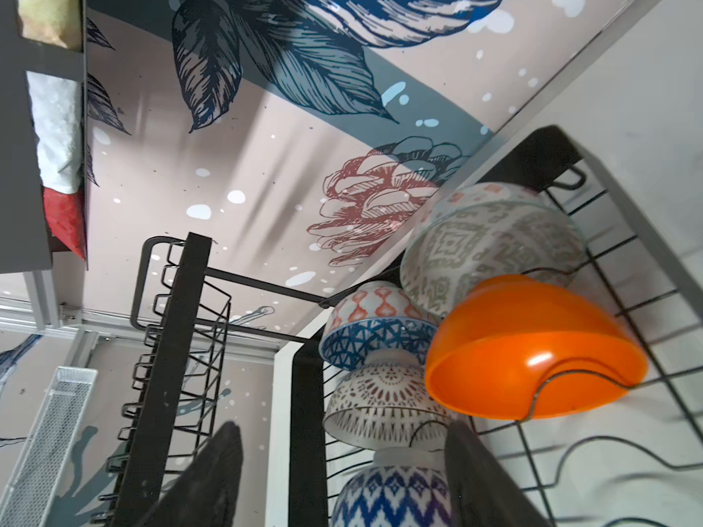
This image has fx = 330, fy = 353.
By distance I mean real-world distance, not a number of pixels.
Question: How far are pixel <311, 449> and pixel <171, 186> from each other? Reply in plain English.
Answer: I'd say 14.2 inches.

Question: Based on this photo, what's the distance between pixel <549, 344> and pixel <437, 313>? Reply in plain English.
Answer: About 3.2 inches.

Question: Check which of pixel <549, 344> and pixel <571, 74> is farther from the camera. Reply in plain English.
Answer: I'd go with pixel <571, 74>.

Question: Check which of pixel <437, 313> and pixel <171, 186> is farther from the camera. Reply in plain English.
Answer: Pixel <171, 186> is deeper.

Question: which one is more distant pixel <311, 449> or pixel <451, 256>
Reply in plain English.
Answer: Pixel <311, 449> is the more distant one.

